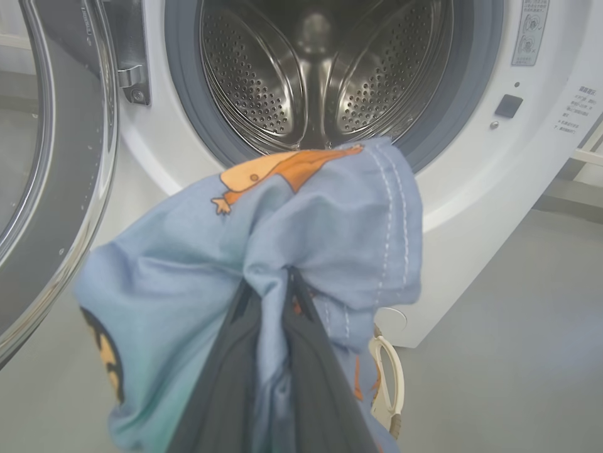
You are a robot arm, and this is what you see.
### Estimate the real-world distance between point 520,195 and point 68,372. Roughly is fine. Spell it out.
seventy centimetres

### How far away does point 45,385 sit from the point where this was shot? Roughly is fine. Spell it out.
forty-four centimetres

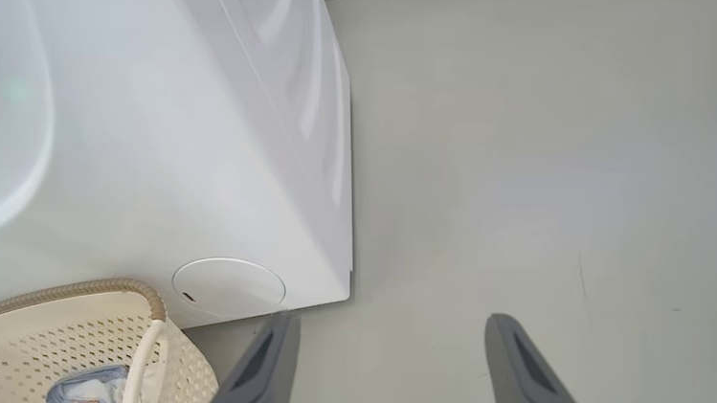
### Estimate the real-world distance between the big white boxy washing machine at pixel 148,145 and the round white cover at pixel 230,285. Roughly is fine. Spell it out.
eighteen centimetres

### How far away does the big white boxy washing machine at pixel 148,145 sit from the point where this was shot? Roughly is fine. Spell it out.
thirty-four centimetres

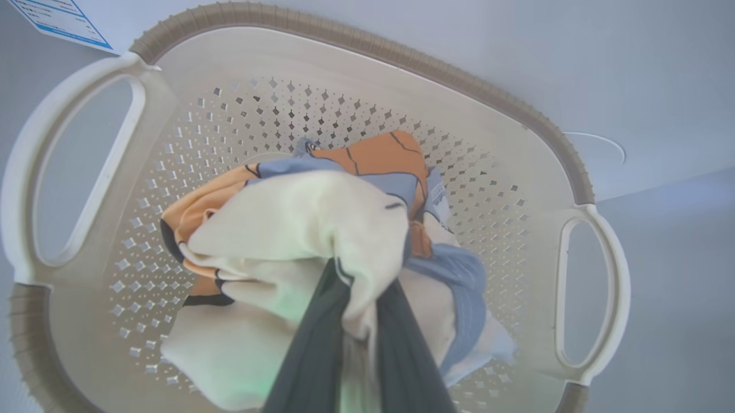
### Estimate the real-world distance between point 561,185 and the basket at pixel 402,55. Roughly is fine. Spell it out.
fourteen centimetres

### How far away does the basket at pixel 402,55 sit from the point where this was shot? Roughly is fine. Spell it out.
eighteen centimetres

